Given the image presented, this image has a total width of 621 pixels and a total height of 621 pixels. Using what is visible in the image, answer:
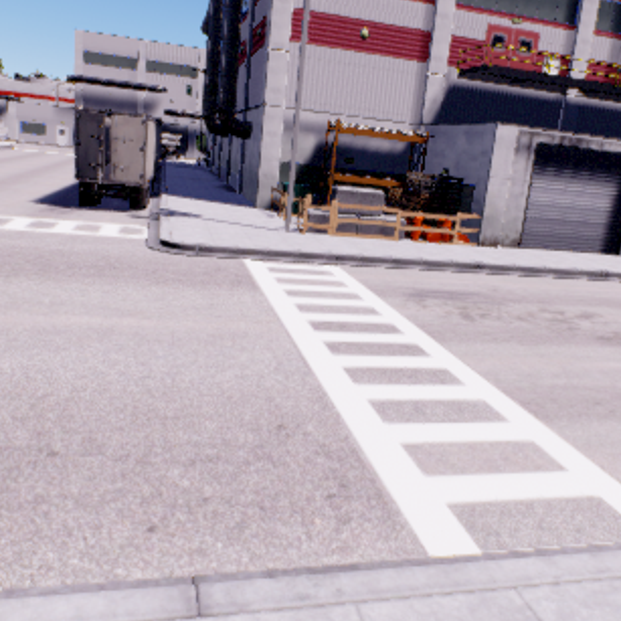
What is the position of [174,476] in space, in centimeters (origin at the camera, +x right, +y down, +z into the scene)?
(-137, 170, 676)

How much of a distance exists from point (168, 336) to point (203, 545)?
6.08 metres

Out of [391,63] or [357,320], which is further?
[391,63]

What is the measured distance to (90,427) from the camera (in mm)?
7686

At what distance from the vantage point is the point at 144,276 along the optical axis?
52.0 feet

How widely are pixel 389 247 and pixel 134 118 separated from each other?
11.6 meters

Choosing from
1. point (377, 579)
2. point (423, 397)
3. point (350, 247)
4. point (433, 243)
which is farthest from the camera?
point (433, 243)

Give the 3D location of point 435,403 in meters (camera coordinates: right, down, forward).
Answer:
(1.85, 1.35, 9.38)

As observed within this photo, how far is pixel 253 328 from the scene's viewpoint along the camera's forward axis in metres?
12.3

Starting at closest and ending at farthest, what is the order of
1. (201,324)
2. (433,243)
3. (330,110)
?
(201,324) < (433,243) < (330,110)

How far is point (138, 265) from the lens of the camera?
17.0 metres

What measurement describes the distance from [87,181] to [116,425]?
20897 mm

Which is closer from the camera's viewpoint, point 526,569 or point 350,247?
point 526,569

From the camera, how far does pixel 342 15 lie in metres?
30.5

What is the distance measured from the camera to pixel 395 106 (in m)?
32.1

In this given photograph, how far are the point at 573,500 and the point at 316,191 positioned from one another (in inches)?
1063

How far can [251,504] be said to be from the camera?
6.36 meters

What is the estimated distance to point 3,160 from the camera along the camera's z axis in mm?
50060

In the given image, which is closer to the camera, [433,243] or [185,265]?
[185,265]

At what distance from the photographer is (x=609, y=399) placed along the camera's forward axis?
33.6 ft

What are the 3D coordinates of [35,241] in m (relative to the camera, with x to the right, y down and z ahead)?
(-7.76, -1.97, 18.87)

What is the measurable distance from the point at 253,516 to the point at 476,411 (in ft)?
14.0

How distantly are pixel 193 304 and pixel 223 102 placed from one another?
24.4 metres
